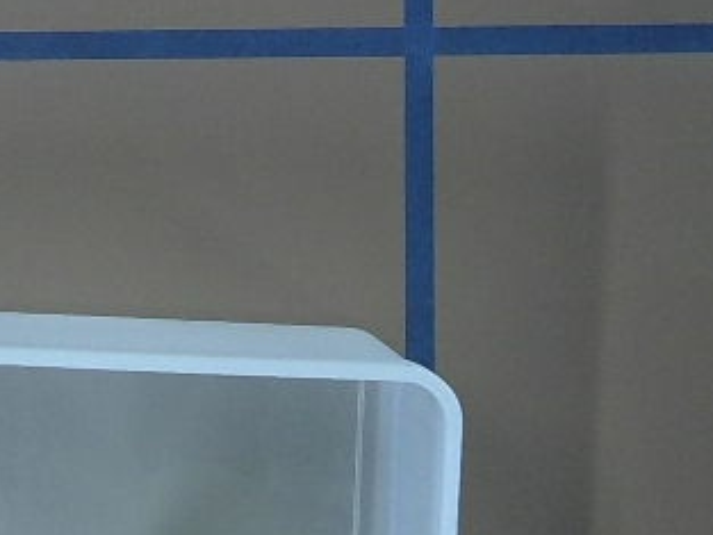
Question: How much distance lies between the point at x=5, y=506 and the point at x=124, y=212, point to point in inches? Answer in a sentence.
Answer: The point at x=5, y=506 and the point at x=124, y=212 sit about 4.4 inches from each other.

Question: How much distance lies between the point at x=253, y=333 and the point at x=452, y=442, point to point in inches? Answer in a sentence.
Answer: The point at x=253, y=333 and the point at x=452, y=442 sit about 3.5 inches from each other.

Question: How much distance lies between the point at x=42, y=410 and the point at x=529, y=451, point to point in inches? Answer in a sentence.
Answer: The point at x=42, y=410 and the point at x=529, y=451 sit about 6.6 inches from each other.

Question: Estimate the camera's range to the point at x=529, y=451. Report lengths in inches. Answer in a sentence.
Answer: The distance from the camera to the point at x=529, y=451 is 14.9 inches.

